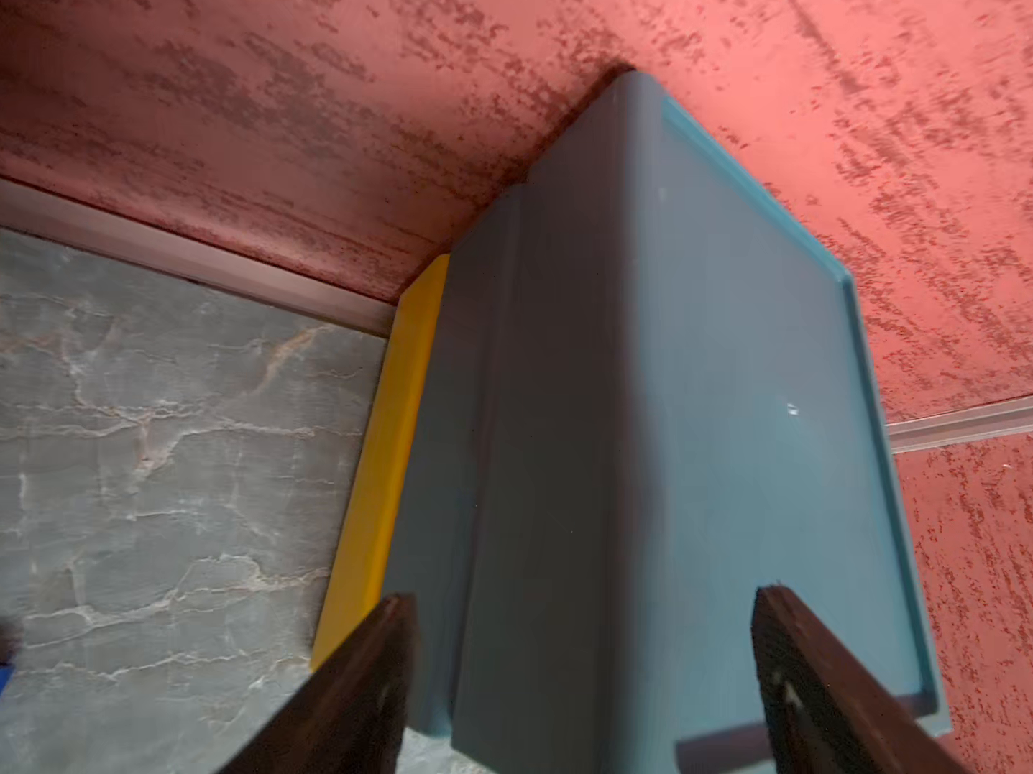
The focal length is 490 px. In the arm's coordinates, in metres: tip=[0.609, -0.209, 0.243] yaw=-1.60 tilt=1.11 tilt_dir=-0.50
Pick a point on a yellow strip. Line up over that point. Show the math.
Yellow strip: pixel (369, 524)
Where the gripper would land: (289, 603)
Offset right in the image: about 0.016 m
Offset up in the image: about 0.032 m
Image right, in the arm's axes = (cos(yaw), sin(yaw)) = (cos(-1.60), sin(-1.60)) = (-0.029, -1.000)
Image up, in the arm's axes = (-sin(yaw), cos(yaw)) = (1.000, -0.029)
Move = offset right * image right + offset up * image up = 0.016 * (-0.029, -1.000) + 0.032 * (1.000, -0.029) = (0.032, -0.017) m
Goal = tip + move = (0.609, -0.209) + (0.032, -0.017) = (0.641, -0.226) m
Length of the move = sqrt(0.032^2 + (-0.017)^2) = 0.036 m
Lined up already (within 0.02 m)? 0.036 >= 0.02, so no
